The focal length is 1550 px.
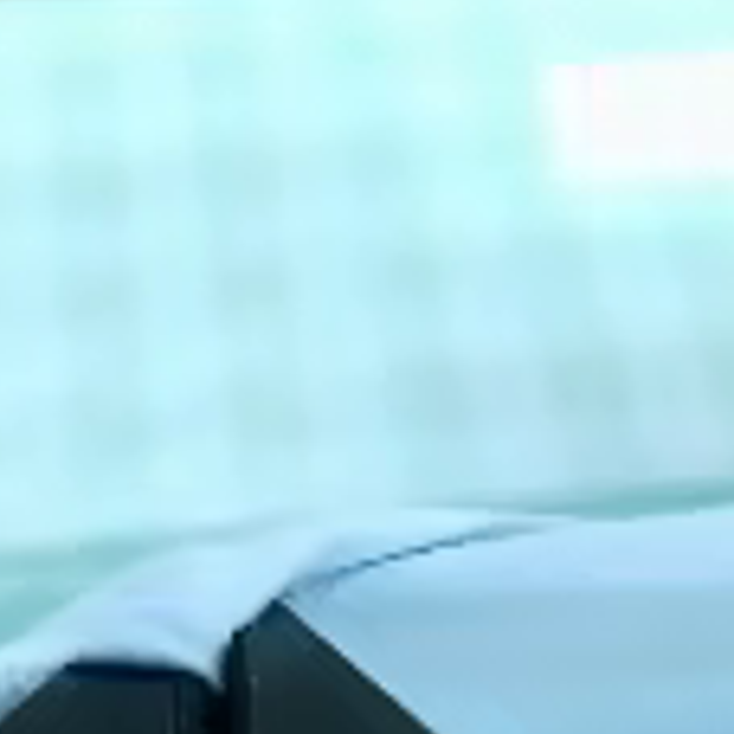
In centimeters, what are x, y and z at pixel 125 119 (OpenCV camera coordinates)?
(-12.6, -13.0, 80.4)

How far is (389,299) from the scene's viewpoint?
0.759 m

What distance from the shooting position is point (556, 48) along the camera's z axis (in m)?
0.851

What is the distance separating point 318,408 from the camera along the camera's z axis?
0.725m

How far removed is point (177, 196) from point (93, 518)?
18.3 cm

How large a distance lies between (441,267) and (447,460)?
0.107 meters

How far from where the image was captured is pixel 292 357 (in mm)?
738

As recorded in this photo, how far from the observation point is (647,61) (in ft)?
2.789

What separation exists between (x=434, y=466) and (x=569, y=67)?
0.838ft

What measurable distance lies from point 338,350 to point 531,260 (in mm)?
111

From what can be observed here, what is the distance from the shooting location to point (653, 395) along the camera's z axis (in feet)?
2.435

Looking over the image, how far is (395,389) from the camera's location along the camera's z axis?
73.3 centimetres

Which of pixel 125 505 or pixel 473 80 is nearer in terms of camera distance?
pixel 125 505

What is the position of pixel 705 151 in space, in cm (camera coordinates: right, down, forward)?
(17.4, -11.2, 82.1)

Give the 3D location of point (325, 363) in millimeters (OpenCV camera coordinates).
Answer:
(-20, -2, 737)

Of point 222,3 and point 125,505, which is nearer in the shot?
point 125,505

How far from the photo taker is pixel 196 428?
71.4 centimetres

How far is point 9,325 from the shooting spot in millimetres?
734

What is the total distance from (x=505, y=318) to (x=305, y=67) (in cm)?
18.4

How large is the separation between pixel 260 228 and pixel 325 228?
1.27 inches
